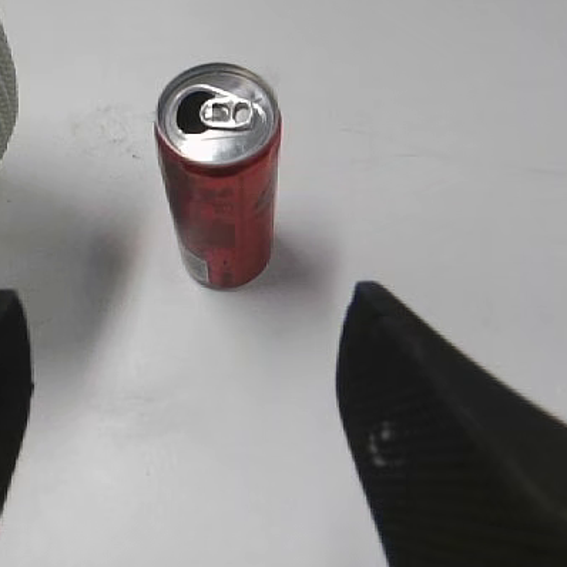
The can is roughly 5.1 cm across.
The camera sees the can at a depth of 29.3 cm.
